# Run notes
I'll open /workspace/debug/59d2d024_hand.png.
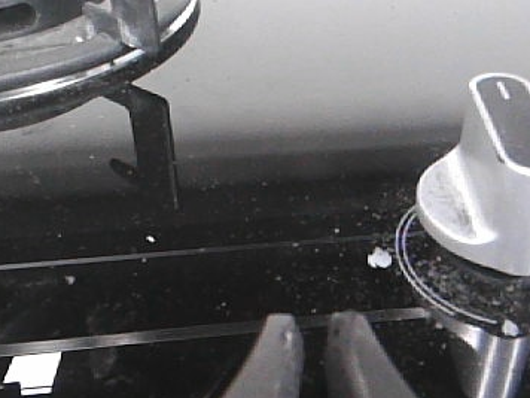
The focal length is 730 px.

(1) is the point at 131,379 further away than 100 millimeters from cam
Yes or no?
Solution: Yes
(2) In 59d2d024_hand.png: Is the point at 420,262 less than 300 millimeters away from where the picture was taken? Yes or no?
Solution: Yes
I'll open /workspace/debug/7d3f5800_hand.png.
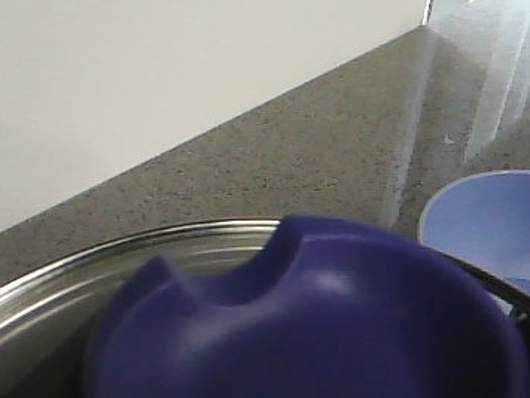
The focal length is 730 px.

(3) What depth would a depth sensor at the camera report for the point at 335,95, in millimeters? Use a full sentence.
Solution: The range from the camera to the point at 335,95 is 574 millimeters.
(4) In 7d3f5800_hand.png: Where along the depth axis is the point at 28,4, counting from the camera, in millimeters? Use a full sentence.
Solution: From the lens, the point at 28,4 is about 356 millimeters away.
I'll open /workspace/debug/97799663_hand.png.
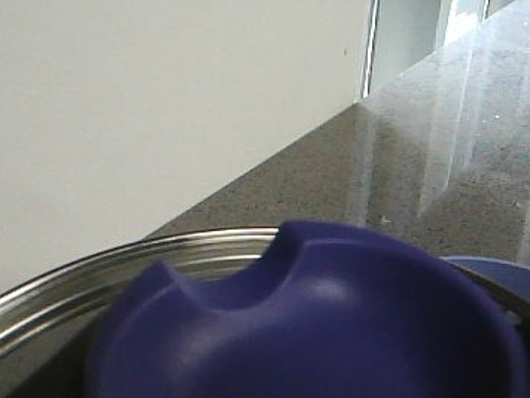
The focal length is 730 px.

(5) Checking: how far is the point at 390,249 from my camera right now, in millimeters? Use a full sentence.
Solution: The point at 390,249 appears at a camera distance of 106 millimeters.
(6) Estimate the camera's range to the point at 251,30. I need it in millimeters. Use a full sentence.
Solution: Looking through the camera, the point at 251,30 is about 551 millimeters away.
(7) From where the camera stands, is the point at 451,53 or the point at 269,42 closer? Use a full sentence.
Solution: Between the point at 451,53 and the point at 269,42, the one more in the foreground is the point at 269,42.
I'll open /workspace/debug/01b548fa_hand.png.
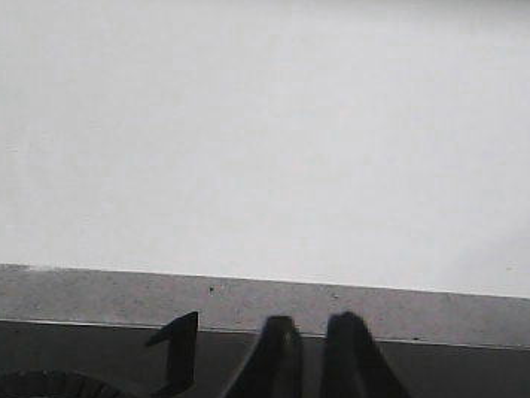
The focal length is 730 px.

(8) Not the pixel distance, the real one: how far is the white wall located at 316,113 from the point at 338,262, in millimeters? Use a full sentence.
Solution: Taking depth into account, the white wall located at 316,113 and the point at 338,262 are 130 millimeters apart.
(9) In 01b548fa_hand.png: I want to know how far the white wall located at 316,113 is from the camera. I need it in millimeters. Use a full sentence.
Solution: The white wall located at 316,113 sits 570 millimeters from the camera.
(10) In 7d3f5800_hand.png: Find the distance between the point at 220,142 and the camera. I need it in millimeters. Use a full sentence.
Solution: From the lens, the point at 220,142 is about 502 millimeters away.
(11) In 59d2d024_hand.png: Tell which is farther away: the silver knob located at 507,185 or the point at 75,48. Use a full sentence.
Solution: For the silver knob located at 507,185 versus the point at 75,48, the deeper object is the point at 75,48.
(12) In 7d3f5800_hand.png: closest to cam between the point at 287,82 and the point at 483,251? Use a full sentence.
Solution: Between the point at 287,82 and the point at 483,251, the lens is nearest to the point at 483,251.
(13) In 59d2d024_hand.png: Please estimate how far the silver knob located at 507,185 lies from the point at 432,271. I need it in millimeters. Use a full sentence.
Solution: As the crow flies, the silver knob located at 507,185 to the point at 432,271 is 35 millimeters.
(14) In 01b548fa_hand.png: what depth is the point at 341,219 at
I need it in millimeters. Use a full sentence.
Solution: The distance between the lens and the point at 341,219 is 602 millimeters.
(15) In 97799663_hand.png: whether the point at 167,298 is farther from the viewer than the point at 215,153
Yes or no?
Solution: No
